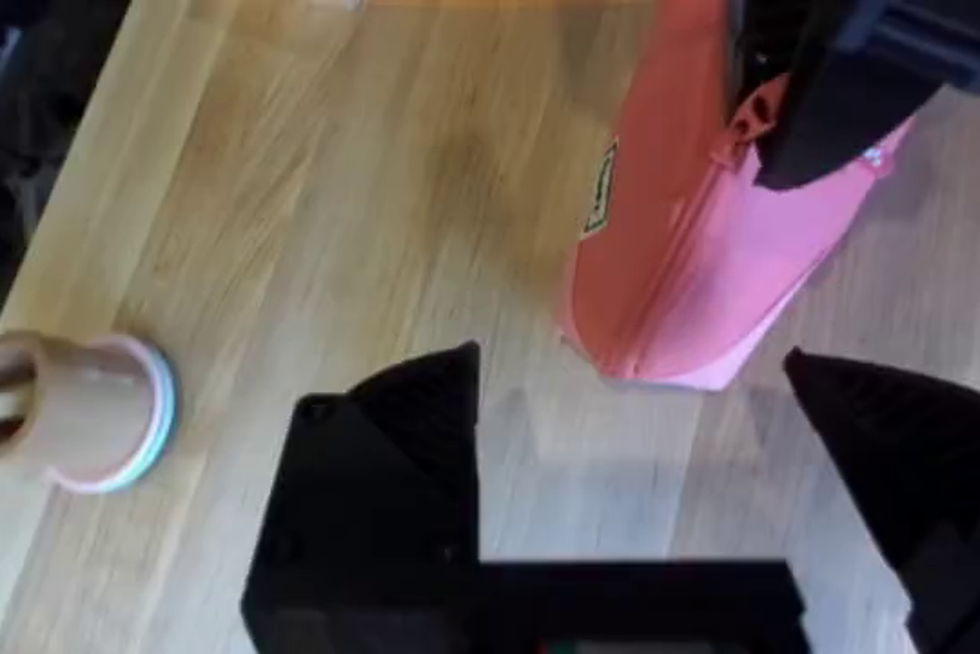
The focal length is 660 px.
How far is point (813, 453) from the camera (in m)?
0.27
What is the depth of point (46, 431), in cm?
29.2
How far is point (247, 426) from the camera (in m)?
0.34
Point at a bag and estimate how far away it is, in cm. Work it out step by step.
Pixel: (703, 246)
Endpoints: (592, 361), (781, 77)
Apparent span = sqrt((781 - 592)^2 + (361 - 77)^2) = 341 px
Physical span ≈ 11.4 cm
Distance from the camera = focal length * physical span / apparent span = 660 * 11.4 / 341 = 22.1 cm
